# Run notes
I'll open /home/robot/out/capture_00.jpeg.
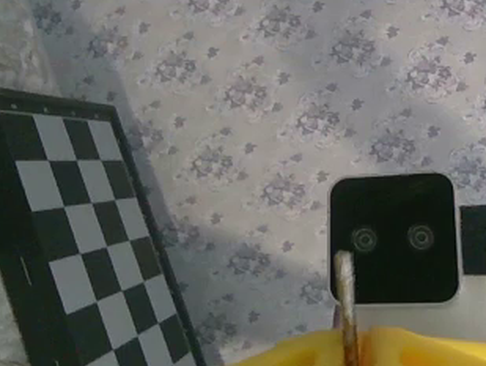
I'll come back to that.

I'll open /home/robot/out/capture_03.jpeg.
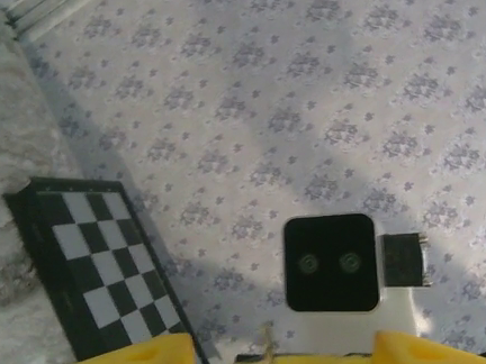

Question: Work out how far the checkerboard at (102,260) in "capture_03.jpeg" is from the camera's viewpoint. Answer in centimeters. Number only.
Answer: 52.3

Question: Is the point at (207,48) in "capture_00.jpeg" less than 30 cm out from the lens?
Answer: No.

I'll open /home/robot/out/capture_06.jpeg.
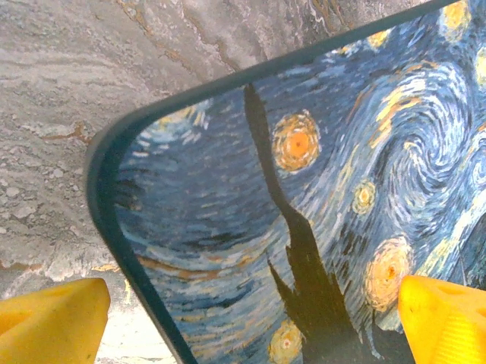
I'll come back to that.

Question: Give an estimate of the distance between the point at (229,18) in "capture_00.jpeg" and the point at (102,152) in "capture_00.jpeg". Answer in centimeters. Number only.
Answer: 20.7

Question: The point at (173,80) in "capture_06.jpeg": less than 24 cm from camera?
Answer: Yes.

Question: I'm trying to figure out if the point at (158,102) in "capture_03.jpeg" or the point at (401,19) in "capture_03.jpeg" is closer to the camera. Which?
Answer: point at (401,19) in "capture_03.jpeg"

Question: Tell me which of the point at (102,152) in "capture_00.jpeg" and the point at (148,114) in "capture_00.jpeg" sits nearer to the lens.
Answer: point at (102,152) in "capture_00.jpeg"

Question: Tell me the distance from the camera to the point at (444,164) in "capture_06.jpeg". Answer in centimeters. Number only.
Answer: 9.7

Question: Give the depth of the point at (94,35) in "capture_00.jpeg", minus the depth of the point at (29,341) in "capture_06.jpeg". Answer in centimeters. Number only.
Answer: 67.7

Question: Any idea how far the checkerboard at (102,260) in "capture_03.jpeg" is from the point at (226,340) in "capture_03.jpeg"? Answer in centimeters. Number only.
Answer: 26.6

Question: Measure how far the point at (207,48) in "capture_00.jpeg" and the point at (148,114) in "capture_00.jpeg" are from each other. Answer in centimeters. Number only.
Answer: 10.2

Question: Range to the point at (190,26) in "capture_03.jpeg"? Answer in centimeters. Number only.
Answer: 70.4

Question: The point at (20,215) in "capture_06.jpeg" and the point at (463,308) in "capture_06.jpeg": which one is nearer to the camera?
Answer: point at (463,308) in "capture_06.jpeg"

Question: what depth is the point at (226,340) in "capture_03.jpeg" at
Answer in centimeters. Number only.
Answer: 68.7

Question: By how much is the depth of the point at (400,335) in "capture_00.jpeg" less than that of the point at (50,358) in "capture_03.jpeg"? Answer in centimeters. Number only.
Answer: 35.5

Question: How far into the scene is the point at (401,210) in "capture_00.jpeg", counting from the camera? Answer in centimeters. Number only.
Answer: 19.6

